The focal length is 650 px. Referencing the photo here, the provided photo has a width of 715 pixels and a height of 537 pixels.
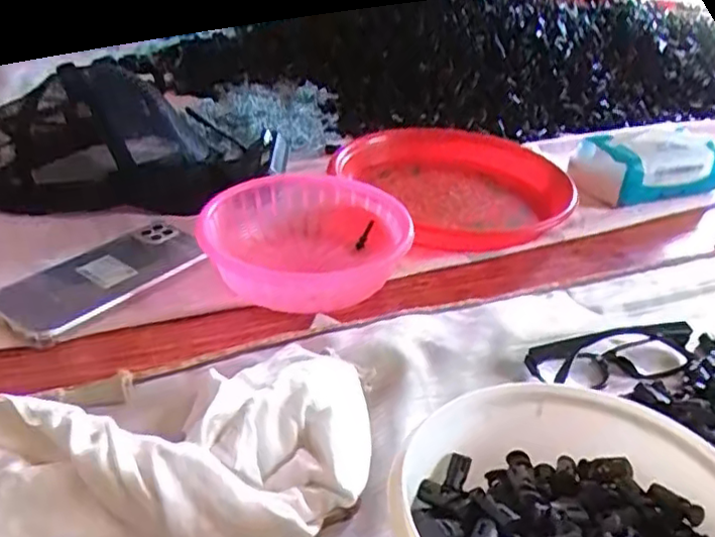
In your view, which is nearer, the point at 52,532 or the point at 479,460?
the point at 52,532

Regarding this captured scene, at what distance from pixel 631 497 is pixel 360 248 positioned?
0.37 meters

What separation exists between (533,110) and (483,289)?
0.43 metres

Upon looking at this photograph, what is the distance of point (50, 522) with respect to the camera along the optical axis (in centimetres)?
30.4

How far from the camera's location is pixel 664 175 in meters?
0.69

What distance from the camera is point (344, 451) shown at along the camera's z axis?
1.167 feet

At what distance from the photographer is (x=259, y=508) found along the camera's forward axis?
300mm

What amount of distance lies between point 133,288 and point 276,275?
152 millimetres

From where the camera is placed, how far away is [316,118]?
88.3 cm

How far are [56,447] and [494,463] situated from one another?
0.732ft

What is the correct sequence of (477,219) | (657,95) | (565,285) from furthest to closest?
(657,95)
(477,219)
(565,285)

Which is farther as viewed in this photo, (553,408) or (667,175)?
(667,175)

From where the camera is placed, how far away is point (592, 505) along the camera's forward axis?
323 millimetres

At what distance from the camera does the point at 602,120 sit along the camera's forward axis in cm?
94.8

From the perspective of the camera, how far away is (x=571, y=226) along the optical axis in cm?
65.1

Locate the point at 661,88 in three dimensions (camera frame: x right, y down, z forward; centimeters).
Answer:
(48.6, -28.8, 100.7)

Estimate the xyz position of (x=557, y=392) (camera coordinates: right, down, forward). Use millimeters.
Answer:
(107, 66, 341)

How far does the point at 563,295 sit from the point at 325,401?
0.28 meters

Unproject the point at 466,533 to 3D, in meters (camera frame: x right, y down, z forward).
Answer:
(0.050, 0.120, 0.291)

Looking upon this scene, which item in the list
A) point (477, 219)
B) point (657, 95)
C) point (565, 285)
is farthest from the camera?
point (657, 95)

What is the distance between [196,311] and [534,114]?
589 mm

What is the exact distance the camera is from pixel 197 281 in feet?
1.87
